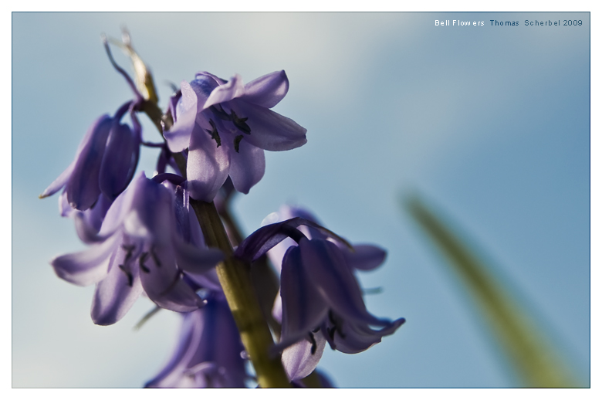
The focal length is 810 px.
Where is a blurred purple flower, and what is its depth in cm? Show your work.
Pixel: (137, 255)
Endpoints: (68, 281), (188, 236)
Size in the image = sqrt((188 - 68)**2 + (281 - 236)**2) = 128 px
True size ~ 2.8 cm
Distance = focal length * true size / size in the image = 810 * 2.8 / 128 = 17.7 cm
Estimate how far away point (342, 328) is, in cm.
18.5
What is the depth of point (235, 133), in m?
0.21
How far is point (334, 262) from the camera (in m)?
0.18
